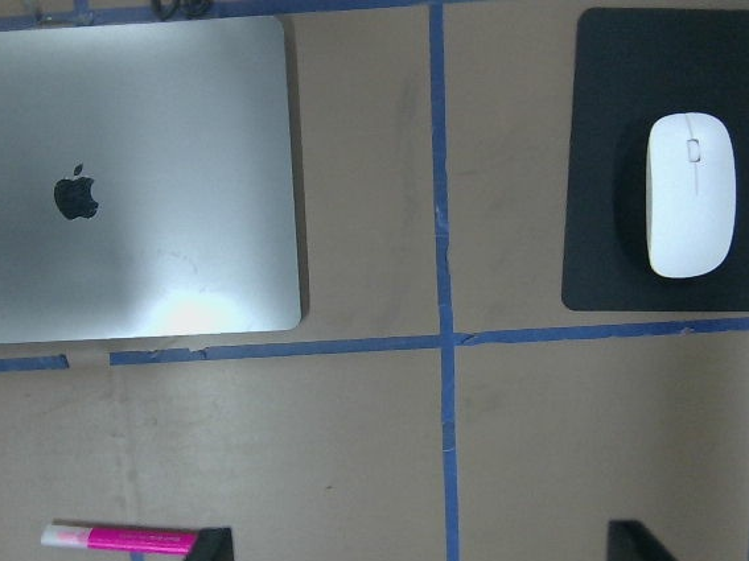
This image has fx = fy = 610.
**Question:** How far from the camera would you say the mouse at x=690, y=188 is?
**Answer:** 41.3 cm

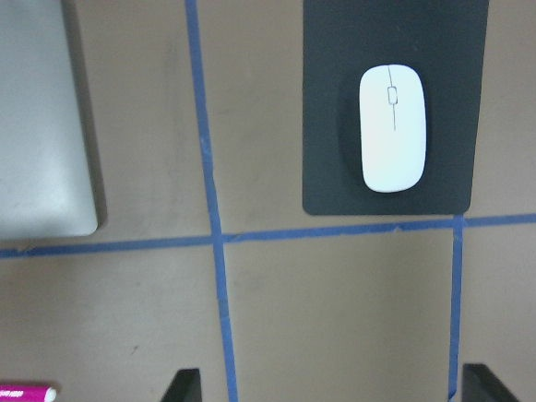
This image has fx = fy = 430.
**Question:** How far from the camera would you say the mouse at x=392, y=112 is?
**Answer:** 37.1 cm

